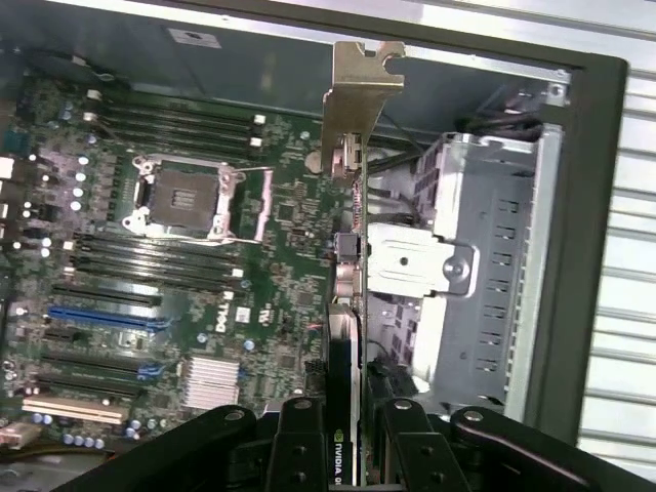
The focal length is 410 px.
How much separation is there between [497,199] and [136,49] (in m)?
0.276

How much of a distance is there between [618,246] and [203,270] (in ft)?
1.210

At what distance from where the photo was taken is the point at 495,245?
0.285 meters

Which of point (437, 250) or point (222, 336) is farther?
point (222, 336)

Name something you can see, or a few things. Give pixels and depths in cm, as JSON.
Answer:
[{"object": "metal drive cage", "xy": [481, 255], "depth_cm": 28.6}, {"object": "gpu", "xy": [340, 355], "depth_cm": 13.5}]

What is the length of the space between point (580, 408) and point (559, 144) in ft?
0.480

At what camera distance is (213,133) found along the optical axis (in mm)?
363

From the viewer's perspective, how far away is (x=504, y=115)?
272 millimetres

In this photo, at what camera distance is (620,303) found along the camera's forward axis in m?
0.352

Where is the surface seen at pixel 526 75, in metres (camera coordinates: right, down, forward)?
(0.116, -0.102, 0.232)

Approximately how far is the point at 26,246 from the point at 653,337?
0.563 m

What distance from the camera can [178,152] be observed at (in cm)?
36.3

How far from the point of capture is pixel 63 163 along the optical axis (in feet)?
1.188

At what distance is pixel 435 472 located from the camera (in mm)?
75

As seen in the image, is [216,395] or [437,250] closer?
[437,250]

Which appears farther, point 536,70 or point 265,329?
point 265,329

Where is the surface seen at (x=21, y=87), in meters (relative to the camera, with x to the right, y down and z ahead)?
(-0.268, -0.143, 0.349)

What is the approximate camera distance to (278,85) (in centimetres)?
31.0
